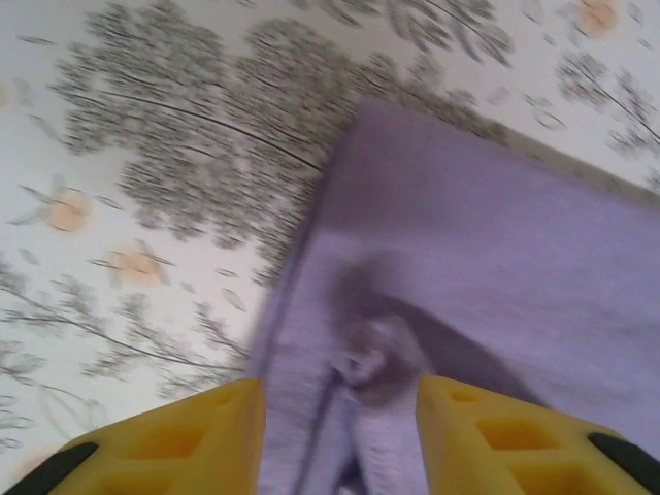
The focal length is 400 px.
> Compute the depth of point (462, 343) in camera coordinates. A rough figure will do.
~0.15 meters
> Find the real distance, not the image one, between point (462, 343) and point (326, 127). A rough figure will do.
~0.09 meters
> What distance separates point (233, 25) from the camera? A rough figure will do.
~0.13 meters
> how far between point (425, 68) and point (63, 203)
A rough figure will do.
~0.13 meters
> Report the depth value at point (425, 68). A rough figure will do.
~0.14 meters
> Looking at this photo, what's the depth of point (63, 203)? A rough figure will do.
~0.13 meters
